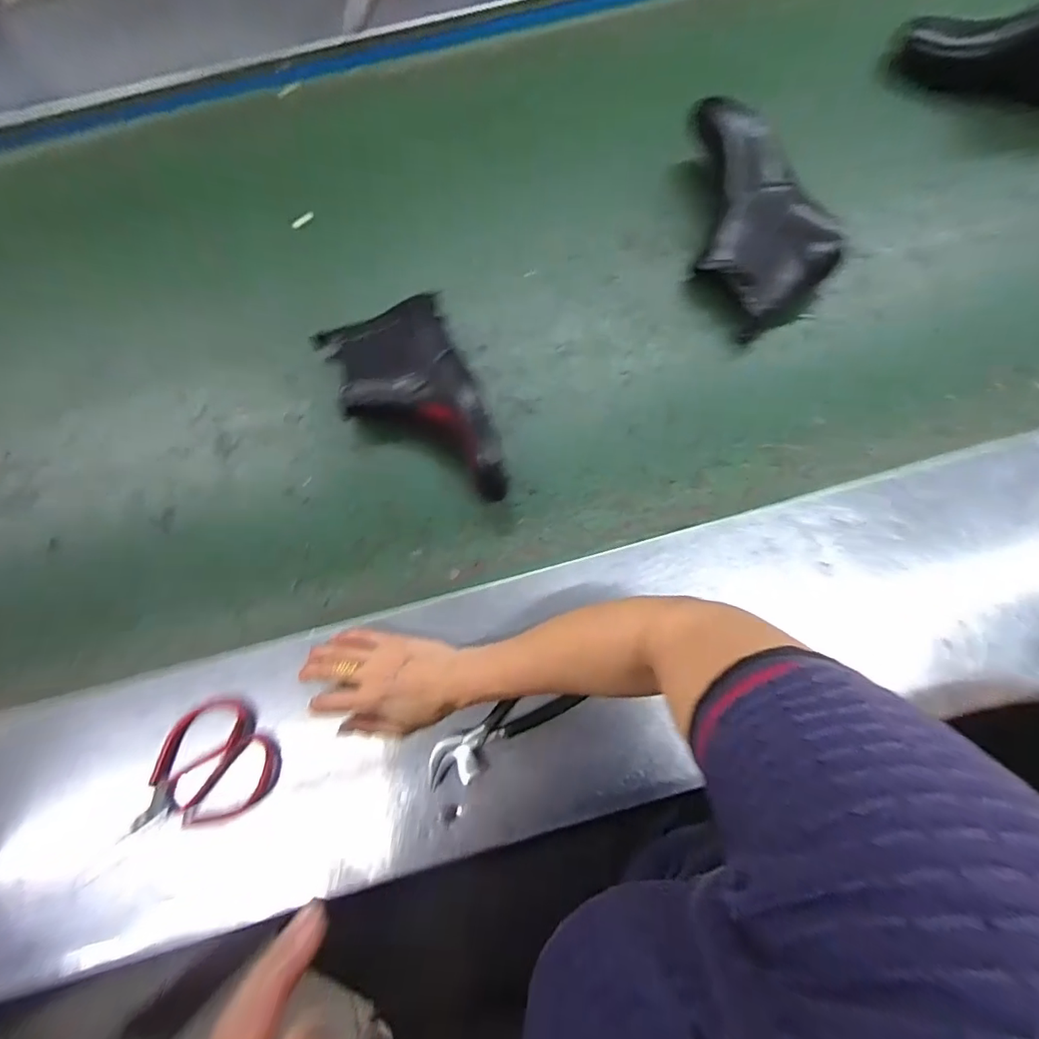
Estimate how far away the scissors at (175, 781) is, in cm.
48.6
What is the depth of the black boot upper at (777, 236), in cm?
60.9
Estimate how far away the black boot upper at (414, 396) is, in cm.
56.2
